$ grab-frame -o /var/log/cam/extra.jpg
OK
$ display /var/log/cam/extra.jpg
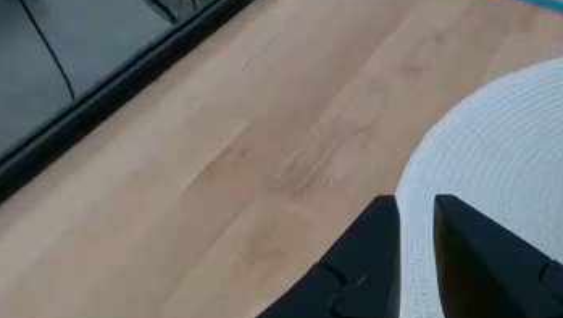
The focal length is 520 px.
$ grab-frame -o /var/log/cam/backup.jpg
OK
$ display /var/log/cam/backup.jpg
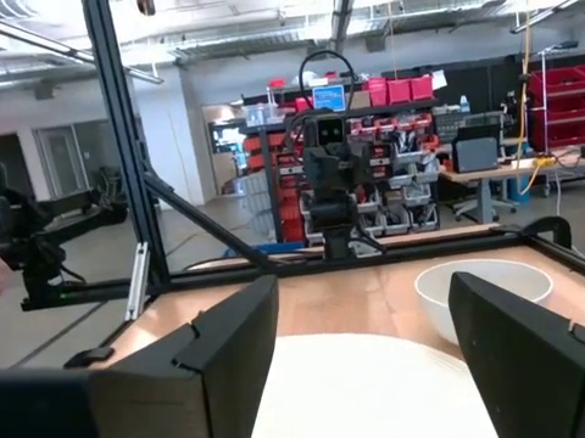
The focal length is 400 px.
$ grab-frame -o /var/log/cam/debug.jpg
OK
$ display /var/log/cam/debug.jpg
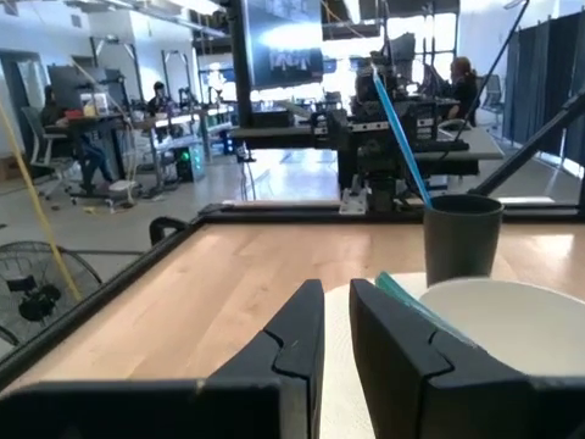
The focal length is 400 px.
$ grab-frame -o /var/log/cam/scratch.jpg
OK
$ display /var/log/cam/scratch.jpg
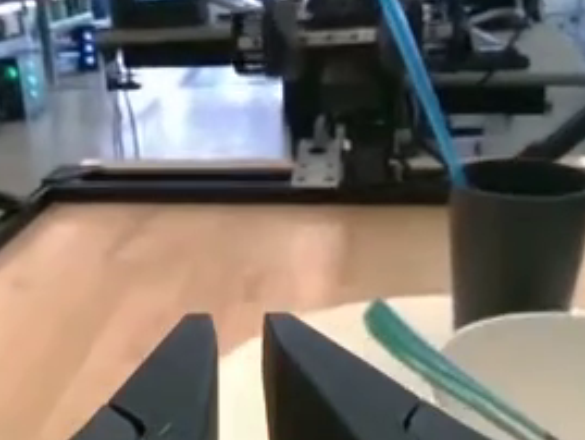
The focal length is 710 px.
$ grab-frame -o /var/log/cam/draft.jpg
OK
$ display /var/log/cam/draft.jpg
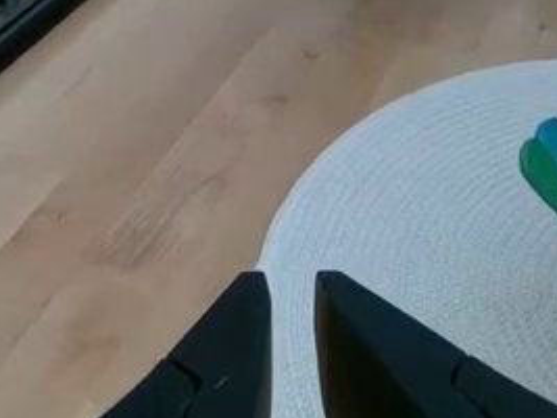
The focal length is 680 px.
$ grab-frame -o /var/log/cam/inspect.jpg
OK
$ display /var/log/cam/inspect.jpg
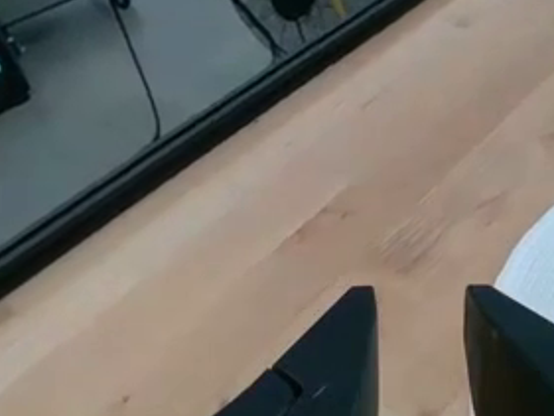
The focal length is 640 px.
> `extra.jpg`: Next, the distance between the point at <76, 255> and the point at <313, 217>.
0.147 m
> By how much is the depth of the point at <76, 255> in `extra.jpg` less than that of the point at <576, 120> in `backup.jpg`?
3.102 m
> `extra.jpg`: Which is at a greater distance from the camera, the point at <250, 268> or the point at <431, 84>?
the point at <431, 84>
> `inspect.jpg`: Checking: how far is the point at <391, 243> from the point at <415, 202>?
0.036 m
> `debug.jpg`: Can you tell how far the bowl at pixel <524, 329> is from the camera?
0.340 m
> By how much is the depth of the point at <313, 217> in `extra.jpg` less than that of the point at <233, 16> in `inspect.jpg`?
2.244 m
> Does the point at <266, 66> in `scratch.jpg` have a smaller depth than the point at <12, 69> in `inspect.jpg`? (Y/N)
Y
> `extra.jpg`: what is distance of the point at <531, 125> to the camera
0.338 m
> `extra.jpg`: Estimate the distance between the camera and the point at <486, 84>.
0.374 m
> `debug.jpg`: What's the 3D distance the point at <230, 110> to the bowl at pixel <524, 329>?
5.192 m
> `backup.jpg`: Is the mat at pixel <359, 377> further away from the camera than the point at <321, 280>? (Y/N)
N
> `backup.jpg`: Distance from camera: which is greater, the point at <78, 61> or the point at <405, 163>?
the point at <78, 61>
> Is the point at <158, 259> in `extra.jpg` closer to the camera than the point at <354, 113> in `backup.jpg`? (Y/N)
Y
